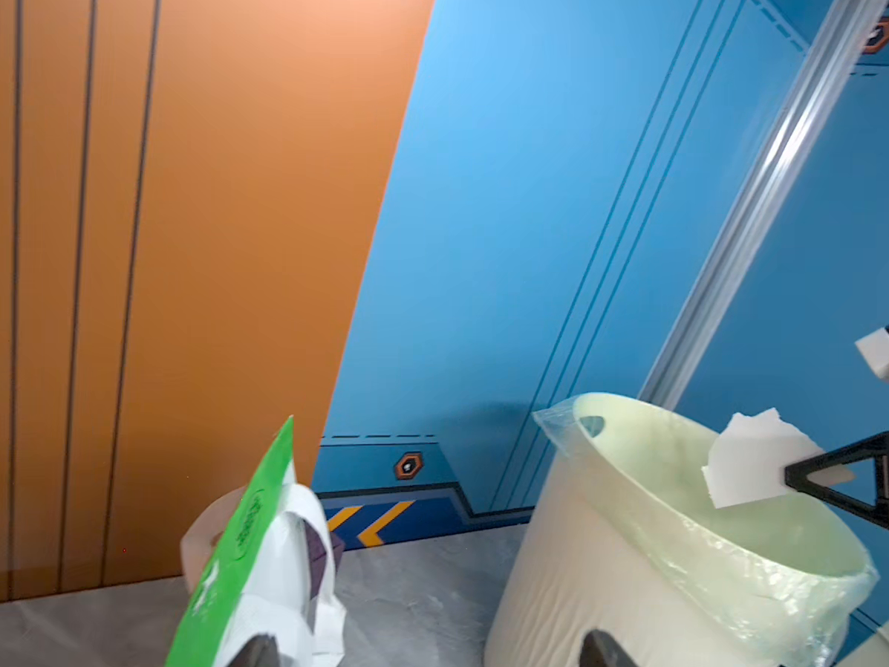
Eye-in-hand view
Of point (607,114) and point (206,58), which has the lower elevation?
point (206,58)
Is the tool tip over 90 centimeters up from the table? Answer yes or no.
no
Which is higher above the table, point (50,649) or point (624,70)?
point (624,70)
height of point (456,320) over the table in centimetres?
30.4 centimeters
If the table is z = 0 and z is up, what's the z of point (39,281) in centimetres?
28.6 centimeters
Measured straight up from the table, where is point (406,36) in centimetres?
53.5 centimeters
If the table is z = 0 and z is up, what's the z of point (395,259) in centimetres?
35.7 centimeters
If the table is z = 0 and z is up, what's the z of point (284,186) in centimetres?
39.5 centimeters
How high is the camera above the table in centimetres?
45.5 centimeters
